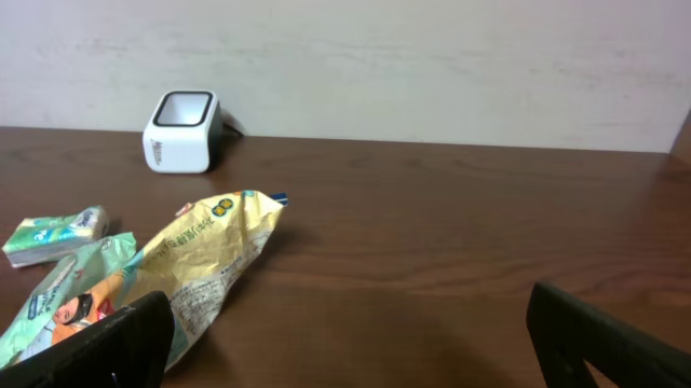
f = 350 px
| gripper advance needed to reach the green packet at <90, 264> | 15.6cm. |
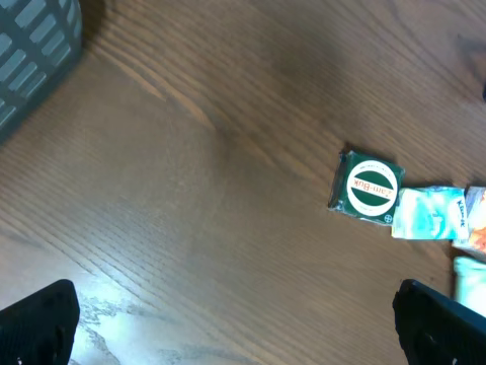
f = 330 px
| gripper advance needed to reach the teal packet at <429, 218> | 21.2cm. |
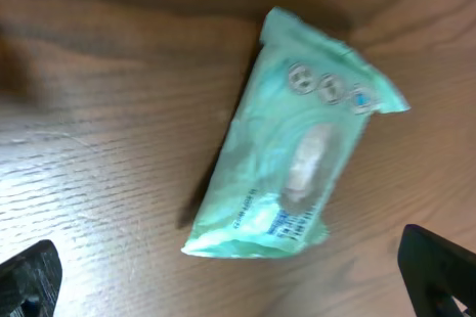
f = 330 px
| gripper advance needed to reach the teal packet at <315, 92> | 7.9cm. |
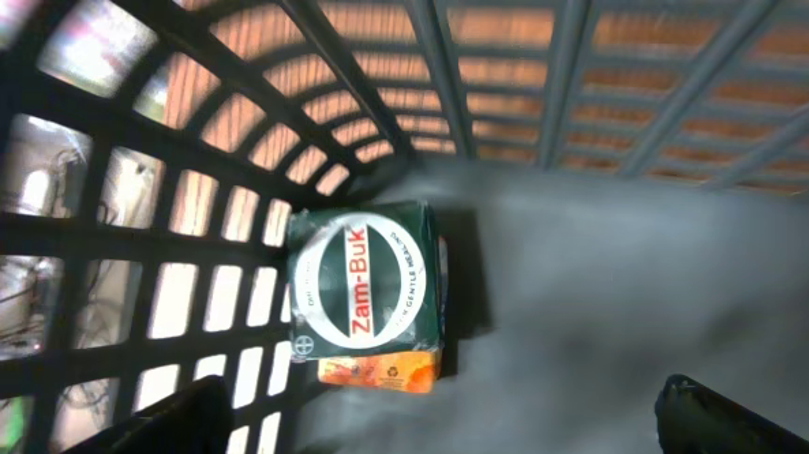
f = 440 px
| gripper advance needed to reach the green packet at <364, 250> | 9.7cm. |
